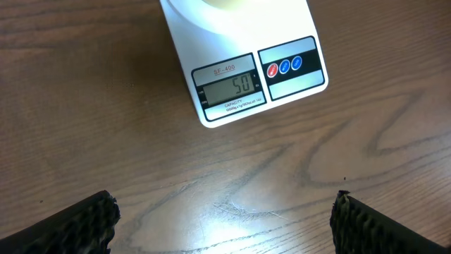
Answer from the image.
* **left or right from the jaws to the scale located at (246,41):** right
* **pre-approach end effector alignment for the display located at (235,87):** right: 1 centimeter; up: 0 centimeters
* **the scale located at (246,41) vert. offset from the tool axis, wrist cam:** up: 5 centimeters
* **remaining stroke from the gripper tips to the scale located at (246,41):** 18 centimeters
